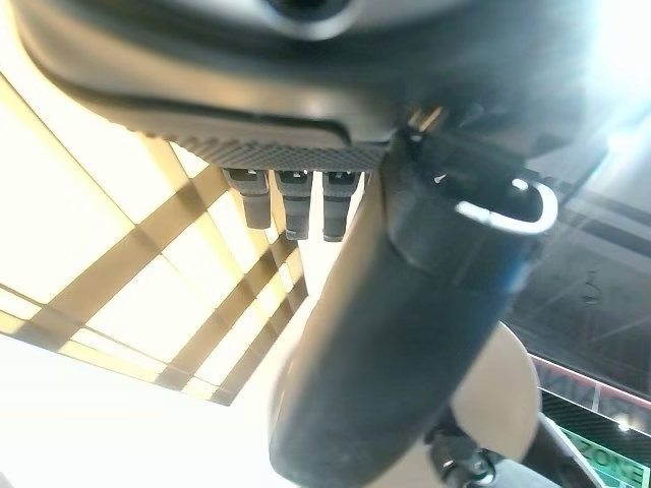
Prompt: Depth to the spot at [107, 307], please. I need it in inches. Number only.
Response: 31.8

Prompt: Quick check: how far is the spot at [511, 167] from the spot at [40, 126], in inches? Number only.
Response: 30.2

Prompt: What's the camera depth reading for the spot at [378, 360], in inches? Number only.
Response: 2.7

